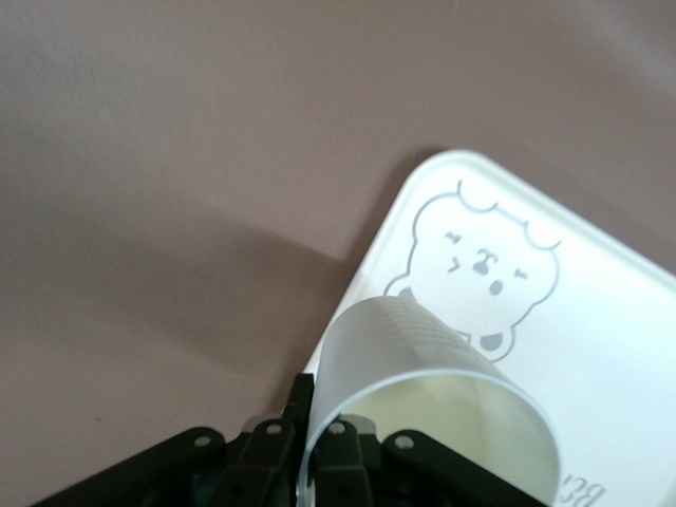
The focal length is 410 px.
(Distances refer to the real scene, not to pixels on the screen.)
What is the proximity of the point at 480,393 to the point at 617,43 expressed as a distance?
21.7 centimetres

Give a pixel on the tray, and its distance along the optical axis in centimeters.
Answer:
(592, 350), 26.6 centimeters

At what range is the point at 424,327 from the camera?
0.499 ft

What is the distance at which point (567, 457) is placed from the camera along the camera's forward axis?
28.1cm

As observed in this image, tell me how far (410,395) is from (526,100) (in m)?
0.18

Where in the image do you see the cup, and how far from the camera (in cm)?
(423, 406), 19.0 cm

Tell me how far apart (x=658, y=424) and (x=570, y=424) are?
0.07 meters

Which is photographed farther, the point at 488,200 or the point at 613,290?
the point at 613,290

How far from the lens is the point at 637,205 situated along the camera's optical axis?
0.26 metres

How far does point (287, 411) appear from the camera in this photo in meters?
0.13

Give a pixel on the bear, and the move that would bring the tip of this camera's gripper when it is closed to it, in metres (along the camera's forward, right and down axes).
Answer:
[481, 265], offset (0.077, 0.093, -0.058)

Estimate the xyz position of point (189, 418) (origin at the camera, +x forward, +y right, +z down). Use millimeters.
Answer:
(236, -88, 93)

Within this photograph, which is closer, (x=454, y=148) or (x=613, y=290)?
(x=454, y=148)

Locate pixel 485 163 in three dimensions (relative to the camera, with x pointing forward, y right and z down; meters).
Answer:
(0.226, 0.080, -0.053)

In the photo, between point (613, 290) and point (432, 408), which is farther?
point (613, 290)

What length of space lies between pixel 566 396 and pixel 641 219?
125mm

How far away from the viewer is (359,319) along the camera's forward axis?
17.3 cm

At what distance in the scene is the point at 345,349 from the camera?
0.15 m

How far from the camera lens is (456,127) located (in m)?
0.23

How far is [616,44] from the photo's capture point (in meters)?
0.23
